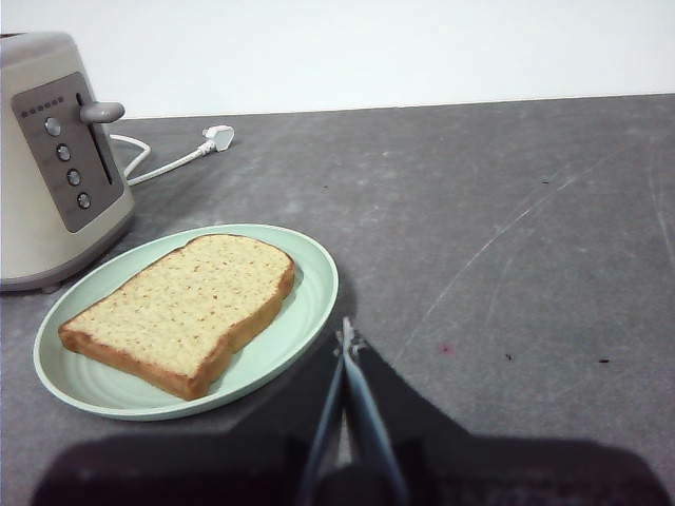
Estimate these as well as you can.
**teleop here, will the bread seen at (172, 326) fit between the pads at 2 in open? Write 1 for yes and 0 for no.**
0

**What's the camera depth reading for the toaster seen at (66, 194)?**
14.9 in.

